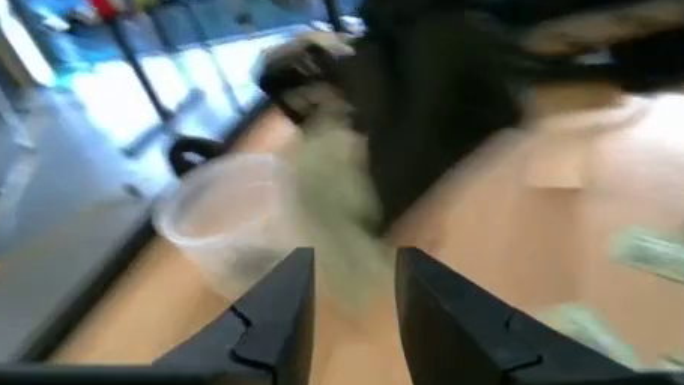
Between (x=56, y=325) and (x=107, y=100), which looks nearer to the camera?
(x=56, y=325)

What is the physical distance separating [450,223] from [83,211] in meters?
2.450

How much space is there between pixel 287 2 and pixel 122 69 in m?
2.154

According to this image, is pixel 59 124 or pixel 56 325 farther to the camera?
pixel 59 124

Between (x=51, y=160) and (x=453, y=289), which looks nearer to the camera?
(x=453, y=289)

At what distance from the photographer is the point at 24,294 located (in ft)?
6.402

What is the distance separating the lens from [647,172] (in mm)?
389

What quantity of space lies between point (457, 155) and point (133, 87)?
3990 mm

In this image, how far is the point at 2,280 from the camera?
2078 mm

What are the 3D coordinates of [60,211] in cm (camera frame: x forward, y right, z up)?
(246.4, -150.0, -10.0)

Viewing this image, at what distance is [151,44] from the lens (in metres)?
3.461

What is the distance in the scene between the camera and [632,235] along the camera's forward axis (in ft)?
1.135

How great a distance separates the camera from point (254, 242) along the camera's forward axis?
0.339 metres

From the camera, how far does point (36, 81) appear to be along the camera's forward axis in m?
4.105

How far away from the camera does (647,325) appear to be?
0.957ft

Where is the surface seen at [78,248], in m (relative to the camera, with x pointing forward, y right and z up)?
(2.120, -1.203, -0.258)

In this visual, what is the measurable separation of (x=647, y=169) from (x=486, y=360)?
15.53 inches
